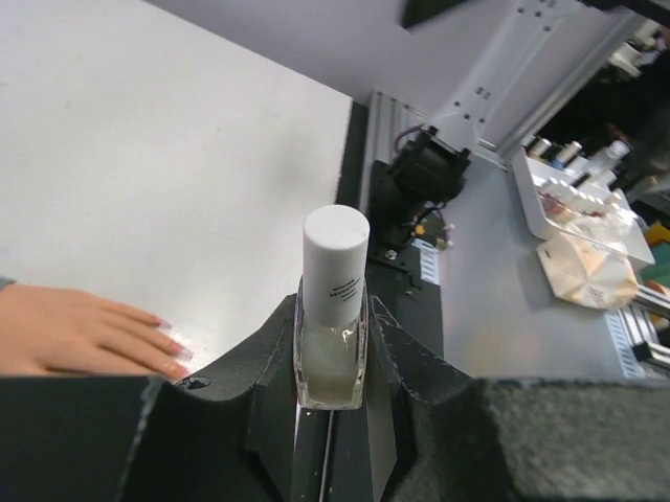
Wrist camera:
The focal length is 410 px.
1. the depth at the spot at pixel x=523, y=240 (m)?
0.707 m
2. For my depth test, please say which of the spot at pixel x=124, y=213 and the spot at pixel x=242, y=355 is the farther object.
the spot at pixel x=124, y=213
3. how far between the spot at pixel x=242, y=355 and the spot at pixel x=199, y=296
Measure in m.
0.348 m
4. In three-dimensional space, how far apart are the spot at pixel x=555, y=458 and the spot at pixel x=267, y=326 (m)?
0.092 m
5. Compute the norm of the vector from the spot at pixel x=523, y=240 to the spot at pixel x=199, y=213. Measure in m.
0.536 m
